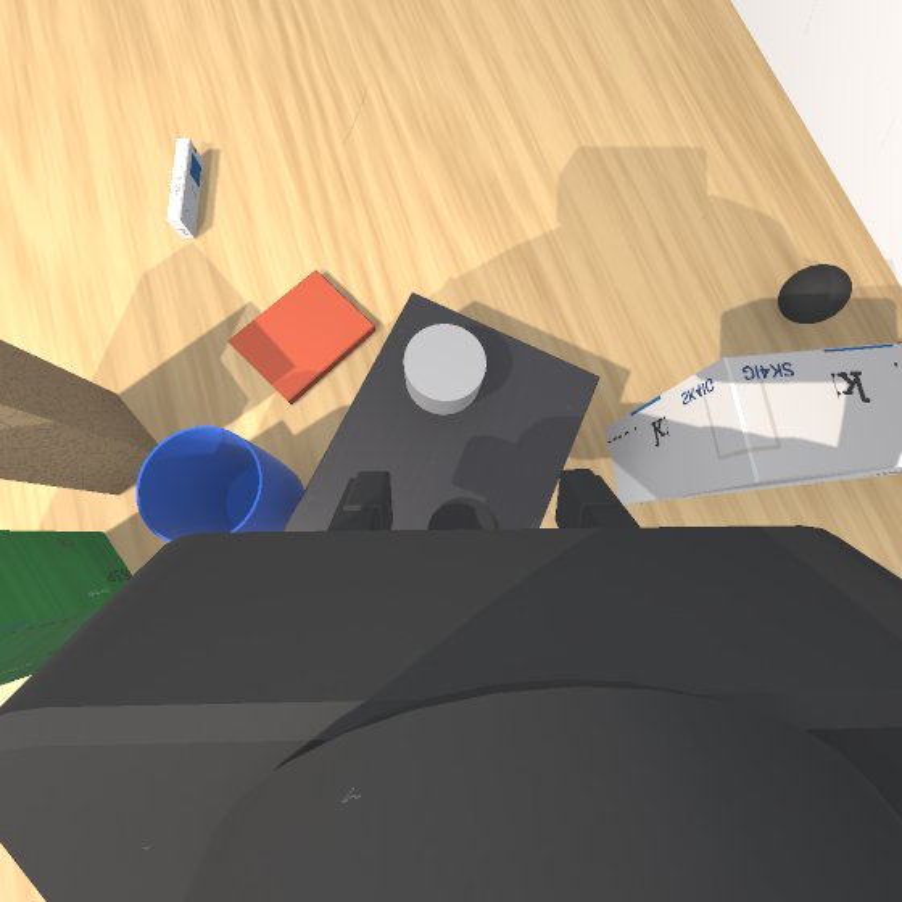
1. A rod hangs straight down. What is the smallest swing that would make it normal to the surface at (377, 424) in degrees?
0
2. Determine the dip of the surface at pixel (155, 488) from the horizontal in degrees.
90
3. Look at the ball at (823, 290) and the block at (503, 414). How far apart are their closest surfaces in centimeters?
14
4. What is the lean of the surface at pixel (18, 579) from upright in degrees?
0
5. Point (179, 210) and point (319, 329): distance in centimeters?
10
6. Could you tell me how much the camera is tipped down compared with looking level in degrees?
78
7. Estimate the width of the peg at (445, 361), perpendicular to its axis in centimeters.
3
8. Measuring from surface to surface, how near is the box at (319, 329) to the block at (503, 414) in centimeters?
2
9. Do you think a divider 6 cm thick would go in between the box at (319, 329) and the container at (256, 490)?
No.
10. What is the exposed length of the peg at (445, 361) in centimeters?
2
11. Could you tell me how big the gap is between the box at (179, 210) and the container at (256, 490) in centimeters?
14
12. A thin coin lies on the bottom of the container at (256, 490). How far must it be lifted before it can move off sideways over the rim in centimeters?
6
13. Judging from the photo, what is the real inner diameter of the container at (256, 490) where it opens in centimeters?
4
